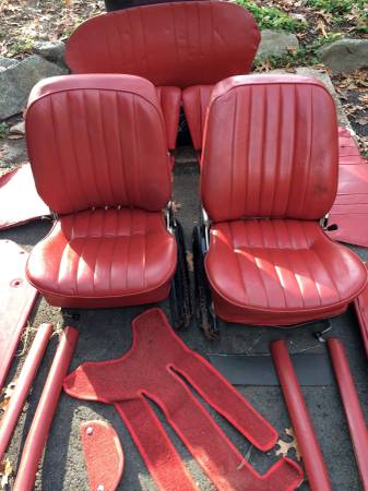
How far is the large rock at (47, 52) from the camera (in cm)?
406.2
